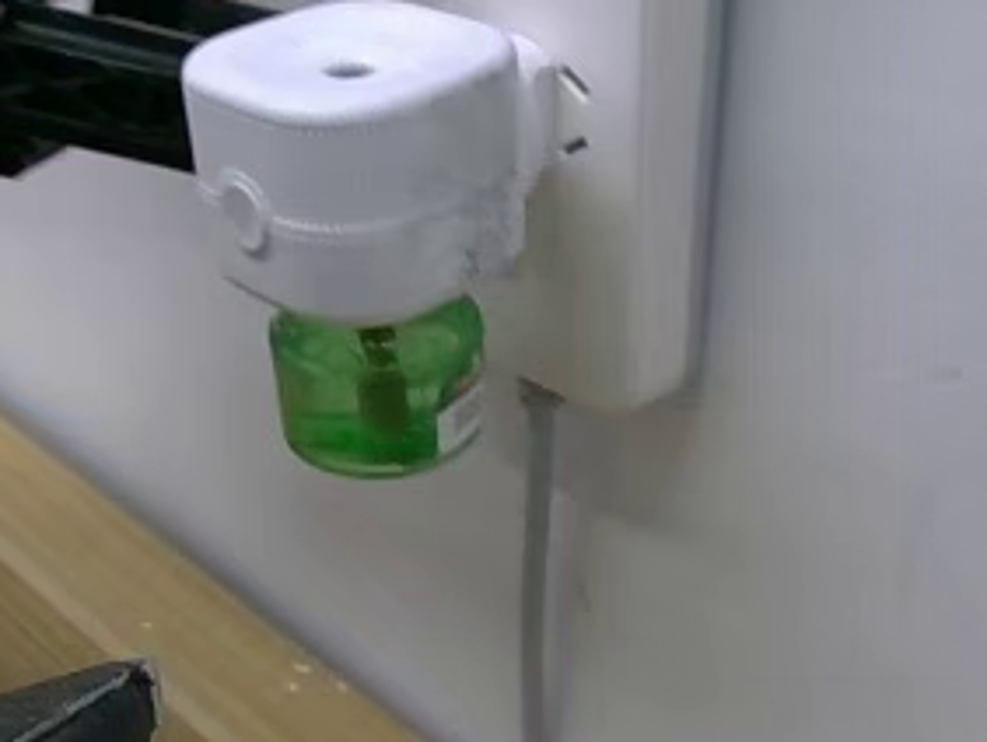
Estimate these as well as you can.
would the green liquid bottle located at (379, 400) be more than 4.9 cm across
(Y/N) Answer: N
